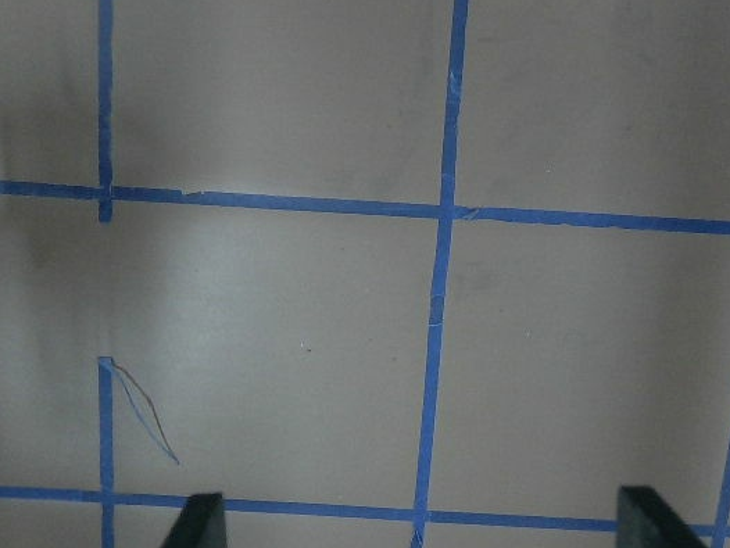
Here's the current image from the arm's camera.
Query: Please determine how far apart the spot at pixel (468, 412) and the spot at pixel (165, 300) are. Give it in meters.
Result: About 0.242 m.
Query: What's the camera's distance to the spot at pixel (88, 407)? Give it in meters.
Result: Roughly 0.494 m.
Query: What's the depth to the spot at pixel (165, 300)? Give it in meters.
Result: The camera is 0.478 m from the spot at pixel (165, 300).
